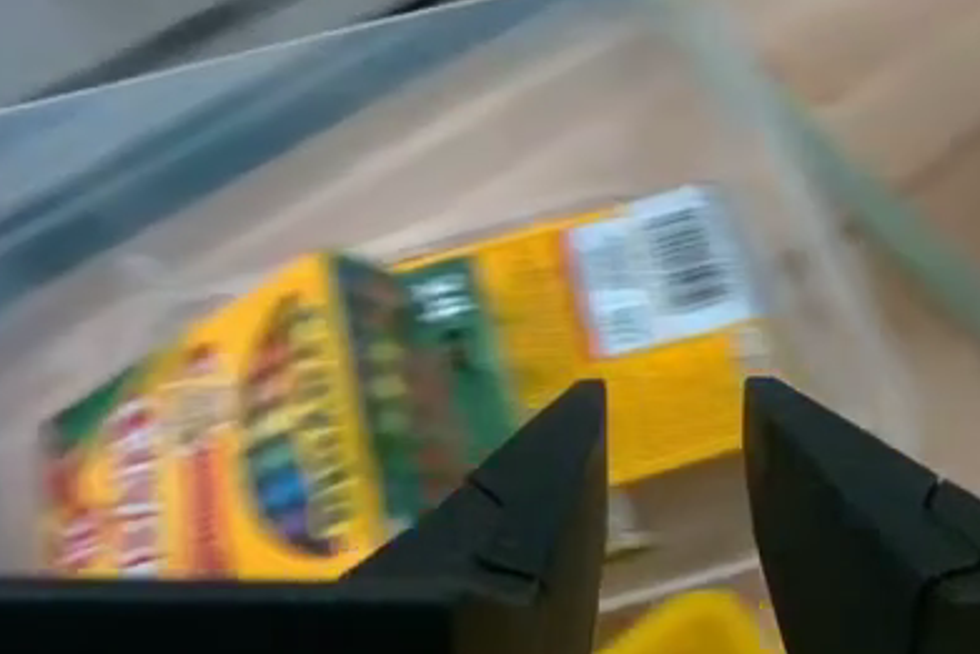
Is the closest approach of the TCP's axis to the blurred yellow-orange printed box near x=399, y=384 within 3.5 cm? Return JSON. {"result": false}
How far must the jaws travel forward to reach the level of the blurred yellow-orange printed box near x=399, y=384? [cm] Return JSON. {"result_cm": 6.1}
